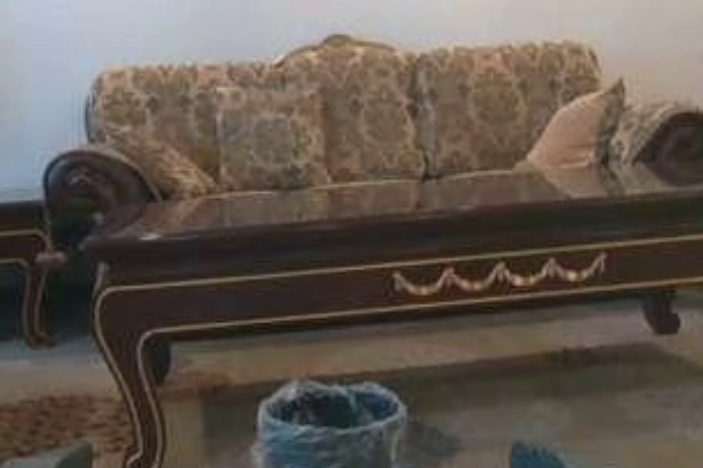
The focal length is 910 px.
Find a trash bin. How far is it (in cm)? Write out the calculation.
Location: (328, 453)
Edges: (256, 458), (399, 458)
Span in the image = 399 - 256 = 143 px
Actual span ≈ 21.7 cm
Distance = focal length · actual span / span in the image = 910 · 21.7 / 143 = 138.1 cm
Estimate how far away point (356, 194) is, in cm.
235.8
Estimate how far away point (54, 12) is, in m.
3.778
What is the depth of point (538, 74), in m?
3.664
